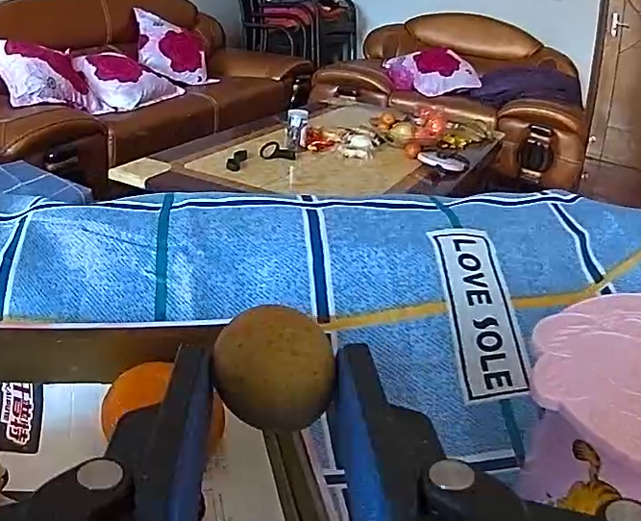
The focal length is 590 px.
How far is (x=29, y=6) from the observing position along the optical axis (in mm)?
2290

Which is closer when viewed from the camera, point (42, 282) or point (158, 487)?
point (158, 487)

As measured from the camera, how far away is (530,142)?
2.87 m

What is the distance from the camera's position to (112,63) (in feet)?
7.67

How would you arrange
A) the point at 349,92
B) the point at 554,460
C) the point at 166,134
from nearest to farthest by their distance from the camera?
the point at 554,460 < the point at 166,134 < the point at 349,92

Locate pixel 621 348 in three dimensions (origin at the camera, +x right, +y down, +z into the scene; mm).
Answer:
(100, 30, 176)

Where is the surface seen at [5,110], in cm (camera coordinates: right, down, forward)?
(-110.8, -51.8, 182.1)

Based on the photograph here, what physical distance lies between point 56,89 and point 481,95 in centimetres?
219.8

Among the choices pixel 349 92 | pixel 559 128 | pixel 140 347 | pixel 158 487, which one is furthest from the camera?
pixel 349 92

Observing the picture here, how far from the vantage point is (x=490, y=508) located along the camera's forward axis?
73 mm

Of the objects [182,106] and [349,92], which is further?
[349,92]

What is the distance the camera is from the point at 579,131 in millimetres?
2810

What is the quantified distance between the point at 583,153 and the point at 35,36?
2.78 m

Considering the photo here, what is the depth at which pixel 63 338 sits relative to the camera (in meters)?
0.23

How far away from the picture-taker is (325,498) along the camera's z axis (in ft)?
0.52

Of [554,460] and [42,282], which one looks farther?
[42,282]

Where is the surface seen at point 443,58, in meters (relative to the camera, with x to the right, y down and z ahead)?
(0.726, -1.149, 3.218)

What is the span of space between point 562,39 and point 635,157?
3.160ft

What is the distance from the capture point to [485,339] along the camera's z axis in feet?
0.90

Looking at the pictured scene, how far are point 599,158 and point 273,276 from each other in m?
4.08

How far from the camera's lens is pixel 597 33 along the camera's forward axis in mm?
3462

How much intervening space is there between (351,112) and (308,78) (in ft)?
4.30

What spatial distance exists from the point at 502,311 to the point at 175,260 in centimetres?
16.3
